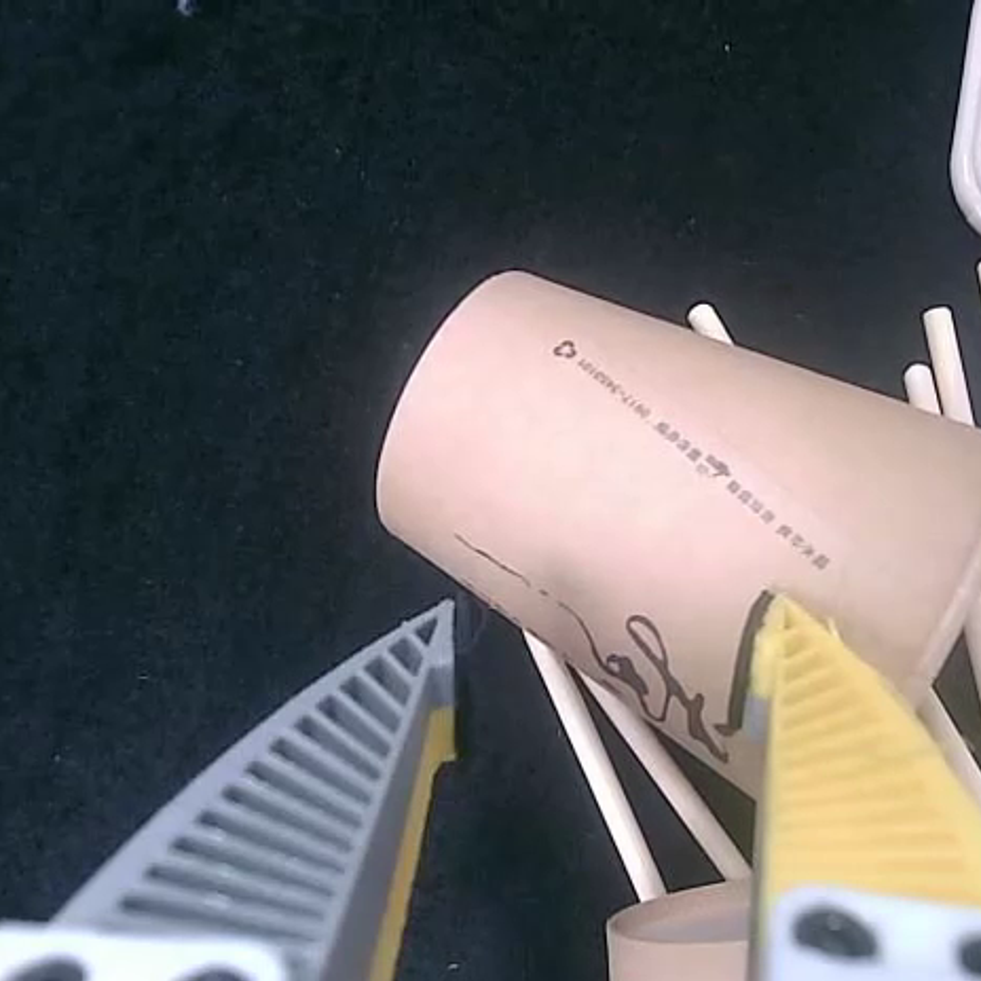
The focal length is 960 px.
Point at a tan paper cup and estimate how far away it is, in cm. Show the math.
Position in the image: (620, 474)
Opposite edges: (384, 452), (956, 634)
Size in pixels = √((956 - 384)² + (634 - 452)²) = 600 px
Actual size ≈ 8.9 cm
Distance = focal length · actual size / size in pixels = 960 · 8.9 / 600 = 14.2 cm
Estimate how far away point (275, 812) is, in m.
0.09
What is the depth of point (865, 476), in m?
0.13
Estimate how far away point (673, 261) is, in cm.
20.1
